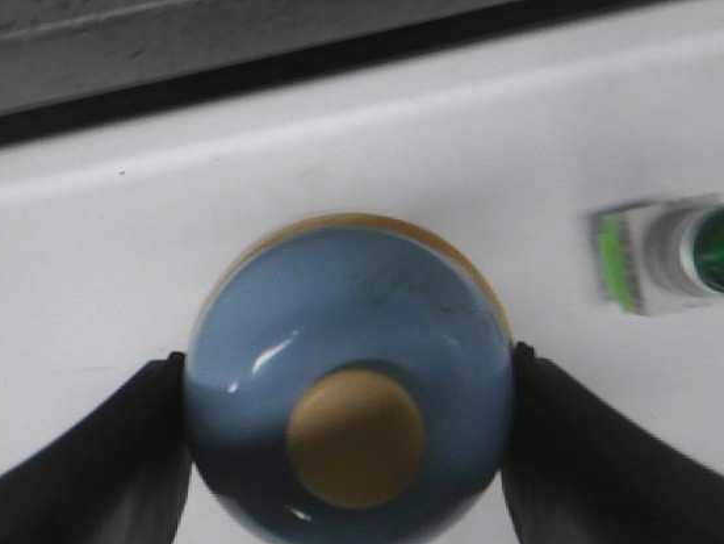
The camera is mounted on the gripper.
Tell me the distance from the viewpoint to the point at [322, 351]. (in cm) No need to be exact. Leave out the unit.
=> 9
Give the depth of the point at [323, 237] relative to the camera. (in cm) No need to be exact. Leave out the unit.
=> 10
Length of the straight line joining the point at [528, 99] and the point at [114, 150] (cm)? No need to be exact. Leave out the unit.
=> 17
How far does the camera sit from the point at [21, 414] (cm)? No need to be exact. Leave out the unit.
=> 25
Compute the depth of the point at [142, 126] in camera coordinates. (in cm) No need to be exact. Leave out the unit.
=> 25
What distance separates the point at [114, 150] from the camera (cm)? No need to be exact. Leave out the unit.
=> 25
